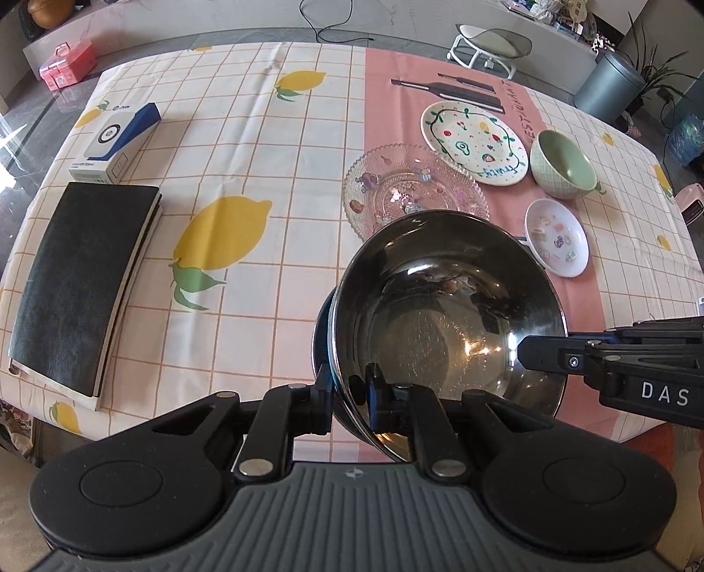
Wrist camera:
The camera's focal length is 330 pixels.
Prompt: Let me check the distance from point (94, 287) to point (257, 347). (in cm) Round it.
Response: 16 centimetres

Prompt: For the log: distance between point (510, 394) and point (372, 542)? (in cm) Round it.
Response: 15 centimetres

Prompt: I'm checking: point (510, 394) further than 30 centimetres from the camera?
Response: no

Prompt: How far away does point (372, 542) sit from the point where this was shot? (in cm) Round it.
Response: 4 centimetres

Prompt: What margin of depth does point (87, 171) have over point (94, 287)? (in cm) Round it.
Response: 3 centimetres

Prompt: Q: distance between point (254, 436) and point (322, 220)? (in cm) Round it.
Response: 25 centimetres

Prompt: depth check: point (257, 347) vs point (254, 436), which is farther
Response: point (257, 347)

